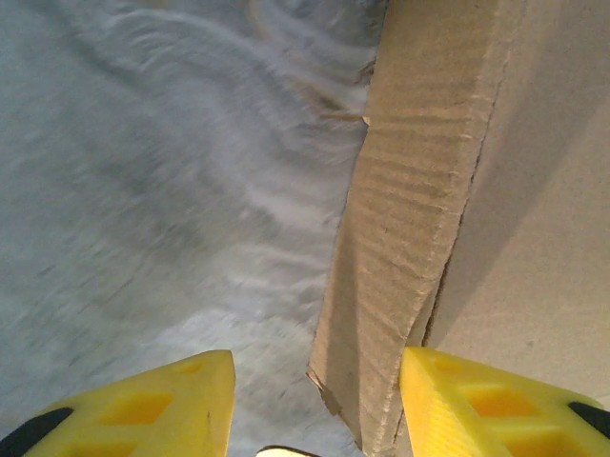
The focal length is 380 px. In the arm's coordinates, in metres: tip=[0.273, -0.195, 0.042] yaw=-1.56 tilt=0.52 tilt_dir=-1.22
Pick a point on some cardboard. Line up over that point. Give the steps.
Cardboard: pixel (454, 104)
Spot straight below the gripper: (269, 315)
Offset right in the picture ≈ 0.035 m
Offset up in the picture ≈ 0.063 m
Picture right, in the arm's axes = (cos(yaw), sin(yaw)) = (cos(-1.56), sin(-1.56)) = (0.011, -1.000)
Picture up, in the arm's axes = (-sin(yaw), cos(yaw)) = (1.000, 0.011)
Move = offset right × picture right + offset up × picture up = 0.035 × (0.011, -1.000) + 0.063 × (1.000, 0.011) = (0.063, -0.034) m
Target = tip + move = (0.273, -0.195) + (0.063, -0.034) = (0.336, -0.229) m
Length of the move = √(0.063² + (-0.034)²) = 0.072 m
Lined up already (within 0.02 m)? 0.072 ≥ 0.02, so no
